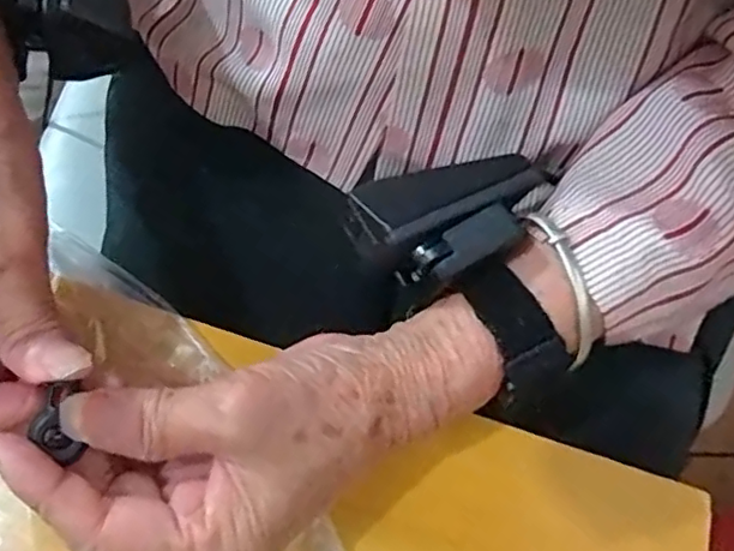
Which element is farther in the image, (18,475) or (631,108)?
(631,108)

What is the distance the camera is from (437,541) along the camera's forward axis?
10.19 inches

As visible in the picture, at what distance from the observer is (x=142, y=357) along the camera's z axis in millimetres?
262

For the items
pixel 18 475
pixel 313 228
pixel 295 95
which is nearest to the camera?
pixel 18 475

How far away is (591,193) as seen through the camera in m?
0.25

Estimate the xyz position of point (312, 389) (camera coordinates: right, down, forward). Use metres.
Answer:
(-0.017, 0.034, 0.209)

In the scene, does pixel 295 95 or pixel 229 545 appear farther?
pixel 295 95

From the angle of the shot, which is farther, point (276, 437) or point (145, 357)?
point (145, 357)

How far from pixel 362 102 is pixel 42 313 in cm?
15.2

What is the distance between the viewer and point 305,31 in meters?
0.26

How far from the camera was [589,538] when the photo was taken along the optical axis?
0.27 m

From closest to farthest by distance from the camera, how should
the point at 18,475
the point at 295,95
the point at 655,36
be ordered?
1. the point at 18,475
2. the point at 655,36
3. the point at 295,95

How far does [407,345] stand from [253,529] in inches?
2.97

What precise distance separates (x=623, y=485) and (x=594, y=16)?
0.17 m

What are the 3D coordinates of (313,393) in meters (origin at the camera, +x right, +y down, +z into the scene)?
(-0.017, 0.035, 0.209)

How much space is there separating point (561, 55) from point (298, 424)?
0.535 feet

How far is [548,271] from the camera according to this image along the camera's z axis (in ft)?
0.80

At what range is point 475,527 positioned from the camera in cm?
26.3

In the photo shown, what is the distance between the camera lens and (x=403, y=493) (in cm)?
26.2

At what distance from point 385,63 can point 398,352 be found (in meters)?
0.11

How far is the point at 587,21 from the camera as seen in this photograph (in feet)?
0.81

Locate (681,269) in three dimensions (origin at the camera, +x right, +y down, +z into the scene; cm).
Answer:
(10.1, -0.3, 23.9)

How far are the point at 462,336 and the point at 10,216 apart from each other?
149 millimetres
